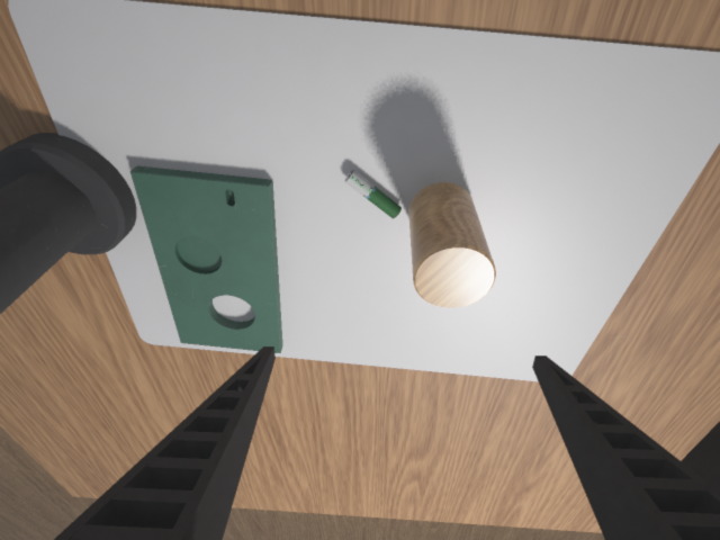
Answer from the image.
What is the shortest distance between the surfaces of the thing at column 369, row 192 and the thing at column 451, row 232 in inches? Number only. 0.2
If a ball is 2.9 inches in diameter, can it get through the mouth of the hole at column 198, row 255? No
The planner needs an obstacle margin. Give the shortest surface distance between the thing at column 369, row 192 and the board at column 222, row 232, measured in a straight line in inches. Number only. 2.0
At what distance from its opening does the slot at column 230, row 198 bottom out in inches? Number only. 0.3
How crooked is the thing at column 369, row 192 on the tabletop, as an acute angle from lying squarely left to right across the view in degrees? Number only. 39
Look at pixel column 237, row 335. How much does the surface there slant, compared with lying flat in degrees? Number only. 0
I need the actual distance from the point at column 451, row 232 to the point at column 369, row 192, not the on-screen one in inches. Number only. 2.9
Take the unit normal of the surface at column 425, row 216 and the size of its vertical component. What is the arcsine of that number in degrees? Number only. 0
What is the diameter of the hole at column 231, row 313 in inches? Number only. 1.6
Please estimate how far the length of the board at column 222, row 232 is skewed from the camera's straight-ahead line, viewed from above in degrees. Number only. 0
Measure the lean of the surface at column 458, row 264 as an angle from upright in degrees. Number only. 90
